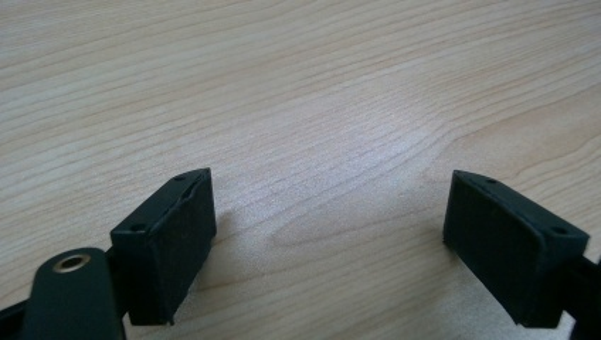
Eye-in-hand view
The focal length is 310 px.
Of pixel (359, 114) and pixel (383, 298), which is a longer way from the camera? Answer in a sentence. Out of pixel (359, 114) and pixel (383, 298), the one further from the camera is pixel (359, 114).
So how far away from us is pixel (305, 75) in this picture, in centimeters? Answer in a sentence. The picture puts pixel (305, 75) at a depth of 13.7cm.
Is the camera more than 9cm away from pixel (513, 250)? No.
